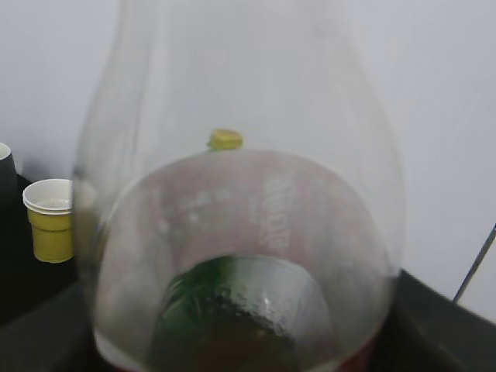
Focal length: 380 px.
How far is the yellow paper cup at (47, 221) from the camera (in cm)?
45.9
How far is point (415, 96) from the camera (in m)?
0.368
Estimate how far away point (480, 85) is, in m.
0.341
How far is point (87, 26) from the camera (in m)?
0.458
